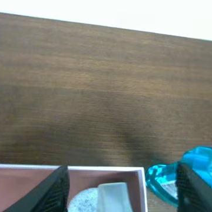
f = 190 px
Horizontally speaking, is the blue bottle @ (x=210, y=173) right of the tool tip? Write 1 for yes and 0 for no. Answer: 1
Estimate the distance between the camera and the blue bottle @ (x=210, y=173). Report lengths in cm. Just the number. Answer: 13.4
